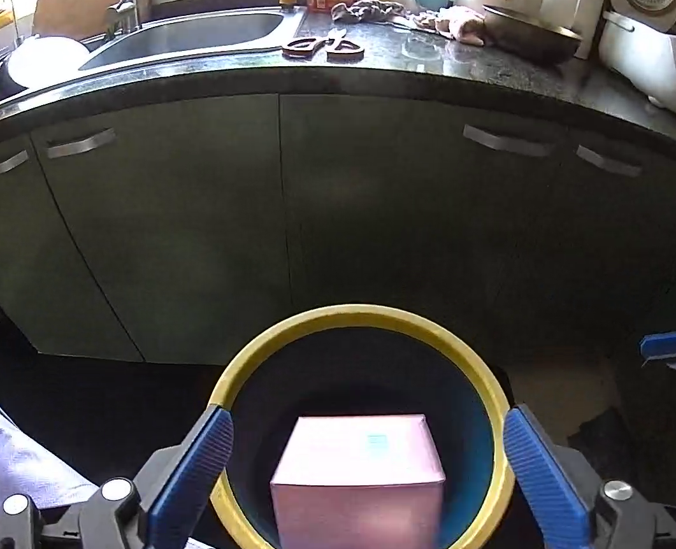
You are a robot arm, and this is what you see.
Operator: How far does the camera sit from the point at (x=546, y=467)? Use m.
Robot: Roughly 0.074 m.
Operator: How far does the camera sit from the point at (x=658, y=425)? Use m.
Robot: Roughly 0.688 m.
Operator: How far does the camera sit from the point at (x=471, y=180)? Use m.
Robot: Roughly 0.534 m.
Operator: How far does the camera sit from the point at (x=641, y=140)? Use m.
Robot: Roughly 0.446 m.
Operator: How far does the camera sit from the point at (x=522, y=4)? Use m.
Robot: Roughly 0.600 m.
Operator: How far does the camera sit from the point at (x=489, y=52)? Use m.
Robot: Roughly 0.547 m.
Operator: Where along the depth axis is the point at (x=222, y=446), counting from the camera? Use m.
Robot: Roughly 0.101 m.
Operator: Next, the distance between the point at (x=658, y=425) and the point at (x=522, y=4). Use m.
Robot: Roughly 1.037 m.
